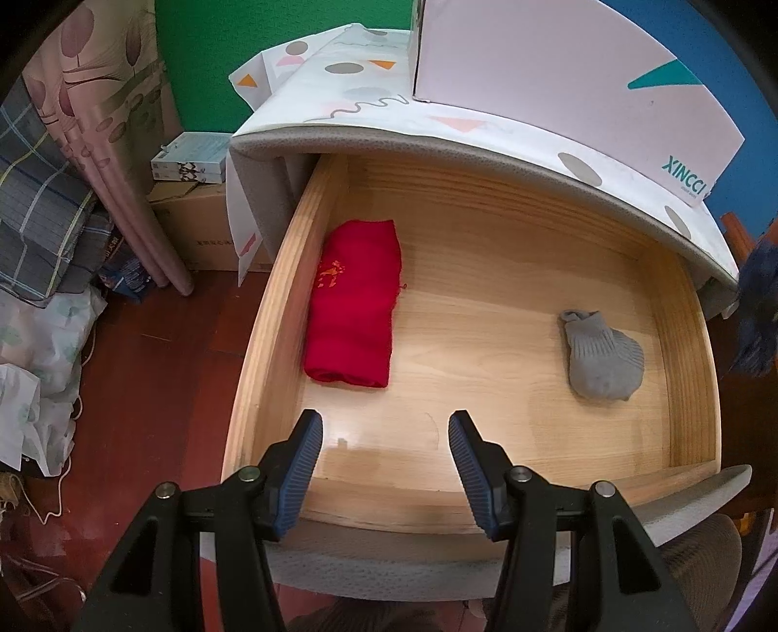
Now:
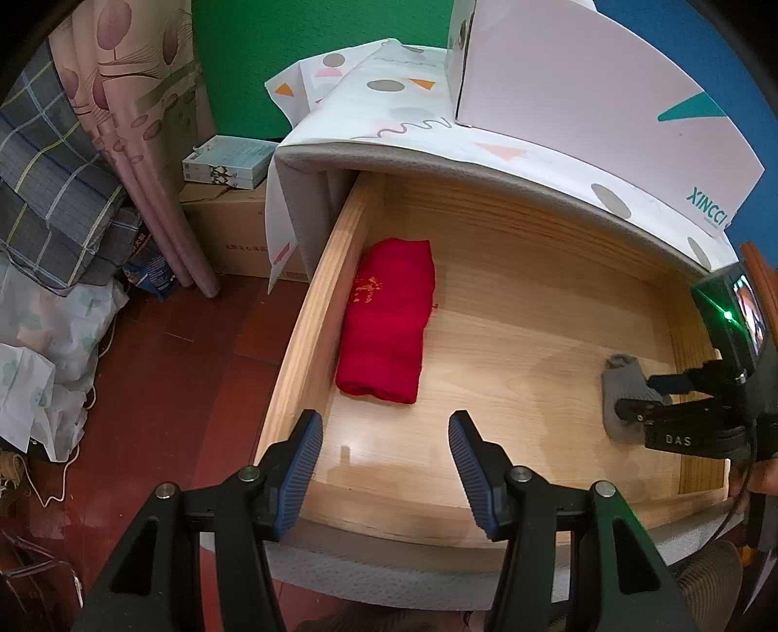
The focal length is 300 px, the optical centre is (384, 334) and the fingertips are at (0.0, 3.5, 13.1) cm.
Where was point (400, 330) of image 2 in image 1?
[367, 313]
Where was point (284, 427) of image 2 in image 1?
[249, 419]
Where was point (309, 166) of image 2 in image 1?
[263, 153]
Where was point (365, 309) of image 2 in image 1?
[330, 294]
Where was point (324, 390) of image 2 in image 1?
[292, 379]
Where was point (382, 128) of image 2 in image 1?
[336, 109]
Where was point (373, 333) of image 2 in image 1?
[339, 318]
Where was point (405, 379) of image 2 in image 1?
[375, 363]
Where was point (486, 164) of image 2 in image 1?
[441, 136]
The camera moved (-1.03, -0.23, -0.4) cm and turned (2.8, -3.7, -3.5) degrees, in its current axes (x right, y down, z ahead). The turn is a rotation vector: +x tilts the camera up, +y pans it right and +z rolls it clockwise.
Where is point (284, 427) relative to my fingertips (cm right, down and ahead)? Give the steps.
Match in image 1: (249, 419)
Lens distortion: too large to triangulate
Estimated depth ≈ 14.1 cm
Right of the camera ≈ -5.1 cm
Down from the camera ≈ 4.7 cm
From the fingertips = (right, down, depth) − fingertips = (-5.1, 4.7, 14.1) − (0.0, 3.5, 13.1) = (-5.1, 1.2, 1.0) cm
If I closed now, would that point be between the fingertips? no
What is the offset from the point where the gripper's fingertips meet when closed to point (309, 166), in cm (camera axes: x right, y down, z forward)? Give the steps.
Match in image 1: (263, 153)
Lens distortion: too large to triangulate
Estimated depth ≈ 15.4 cm
Right of the camera ≈ -4.4 cm
Down from the camera ≈ -10.0 cm
From the fingertips = (right, down, depth) − fingertips = (-4.4, -10.0, 15.4) − (0.0, 3.5, 13.1) = (-4.4, -13.5, 2.3) cm
If I closed now, would that point be between the fingertips? no
